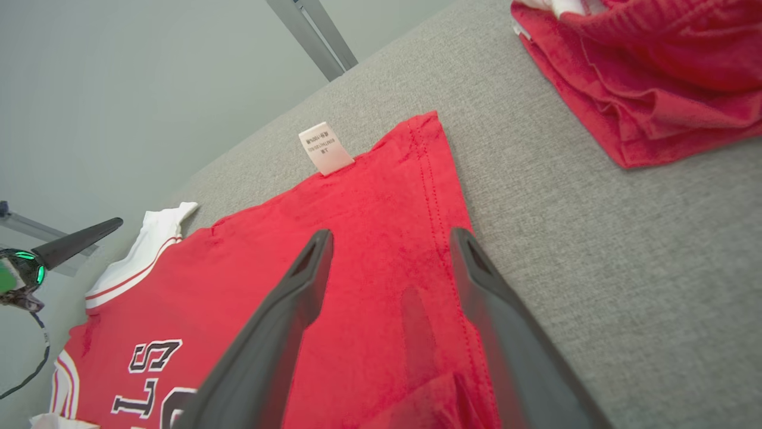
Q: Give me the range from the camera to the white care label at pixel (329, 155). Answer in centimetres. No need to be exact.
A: It's 19 cm away.
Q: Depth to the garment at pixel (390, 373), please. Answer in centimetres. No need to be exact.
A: That's 13 cm.
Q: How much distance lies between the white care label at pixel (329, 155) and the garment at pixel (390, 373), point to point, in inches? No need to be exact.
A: I get 5 in.
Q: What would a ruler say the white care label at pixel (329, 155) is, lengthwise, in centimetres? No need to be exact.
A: I'd say 3 cm.
